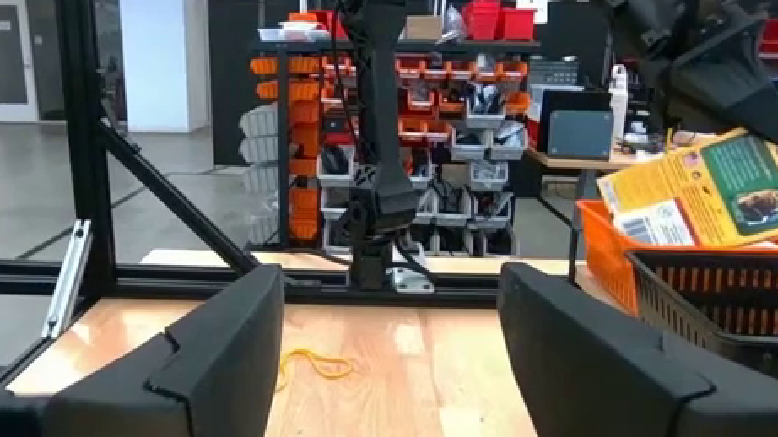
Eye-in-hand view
Projected onto the approach axis, the distance from the fingertips to the green label comes to 9.1 inches.
Projected onto the approach axis, the distance from the fingertips to the orange tray @ (x=610, y=245) comes to 9.9 inches.
The left/right displacement of the green label relative to the tool tip is 9.8 inches right.
Compared with the jaws, the orange tray @ (x=610, y=245) is off to the right.
For the fingers to line up with the yellow packet, the hand should shift 9.2 inches right.
The forward offset of the yellow packet from the gripper's fingertips along the tool axis is 9.2 inches.
